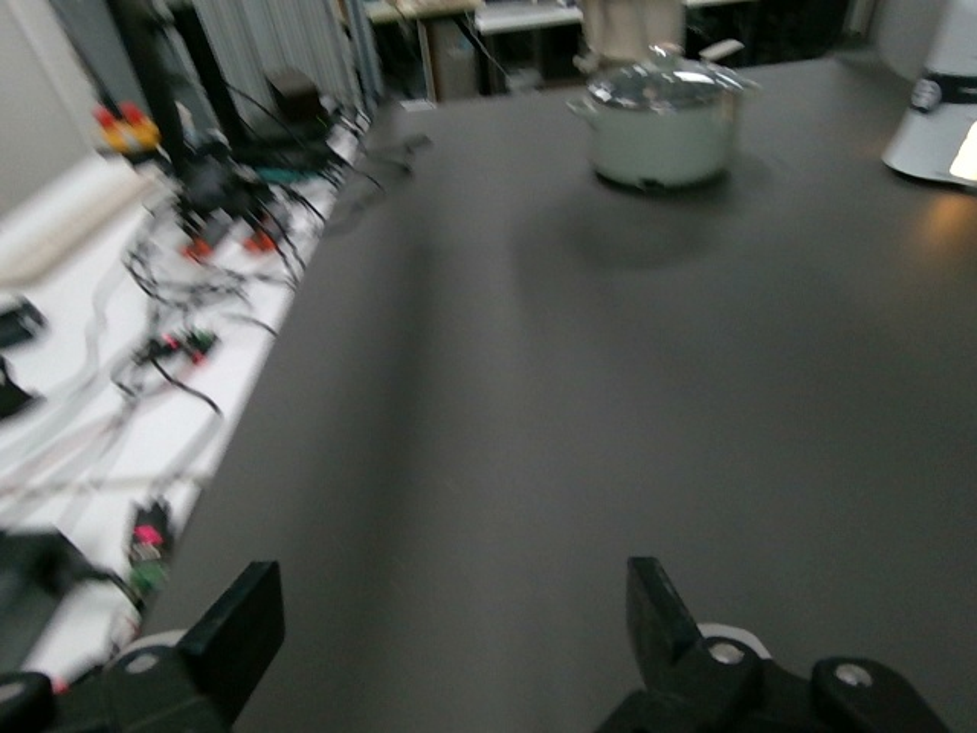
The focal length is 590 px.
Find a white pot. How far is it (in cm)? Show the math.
Location: (663, 115)
Endpoints: (585, 96), (732, 145)
Size in the image = sqrt((732 - 585)^2 + (145 - 96)^2) = 155 px
True size: about 25.1 cm
Distance from the camera = focal length * true size / size in the image = 590 * 25.1 / 155 = 95.5 cm
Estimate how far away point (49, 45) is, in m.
1.920
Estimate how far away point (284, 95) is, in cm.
130.0
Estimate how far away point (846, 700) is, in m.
0.091
